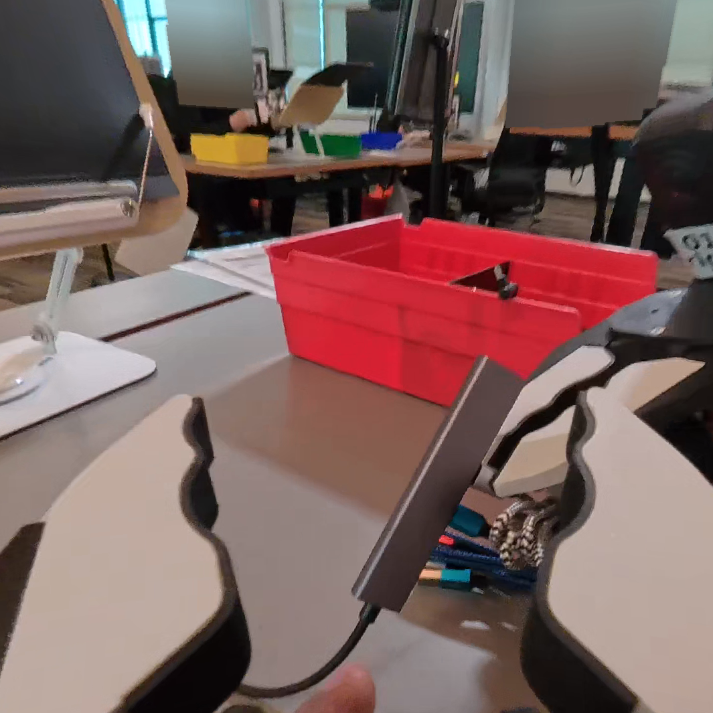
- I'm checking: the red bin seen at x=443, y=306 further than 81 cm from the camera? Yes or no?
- No.
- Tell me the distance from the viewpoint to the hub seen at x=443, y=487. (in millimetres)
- 196 mm.
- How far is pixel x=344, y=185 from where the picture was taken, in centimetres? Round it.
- 307 cm.
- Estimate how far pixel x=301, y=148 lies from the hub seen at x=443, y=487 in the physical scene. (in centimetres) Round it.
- 315 cm.
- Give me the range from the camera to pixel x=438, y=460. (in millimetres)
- 195 mm.
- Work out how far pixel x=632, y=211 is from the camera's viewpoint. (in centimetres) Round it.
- 169 cm.
